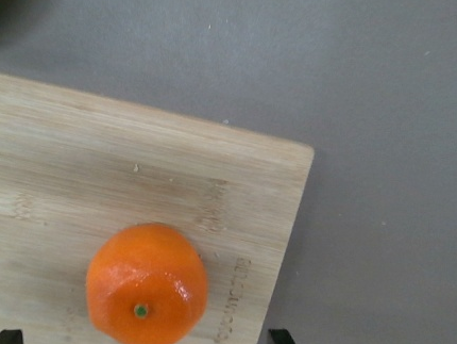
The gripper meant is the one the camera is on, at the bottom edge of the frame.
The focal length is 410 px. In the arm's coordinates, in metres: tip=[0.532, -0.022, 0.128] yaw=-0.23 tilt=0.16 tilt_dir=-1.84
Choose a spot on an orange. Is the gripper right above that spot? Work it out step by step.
Orange: at (146, 278)
Spot straight below the gripper: (154, 268)
Gap right in the image ≈ -0.004 m
Gap up in the image ≈ -0.005 m
Image right, in the arm's axes = (cos(yaw), sin(yaw)) = (cos(-0.23), sin(-0.23)) = (0.974, -0.228)
Image up, in the arm's axes = (-sin(yaw), cos(yaw)) = (0.228, 0.974)
Move = gap right × image right + gap up × image up = -0.004 × (0.974, -0.228) + (-0.005) × (0.228, 0.974) = (-0.005, -0.004) m
New position = tip + move = (0.532, -0.022) + (-0.005, -0.004) = (0.527, -0.026) m
Length of the move = √((-0.005)² + (-0.004)²) = 0.006 m
Lined up (within 0.02 m)? 0.006 < 0.02, so yes
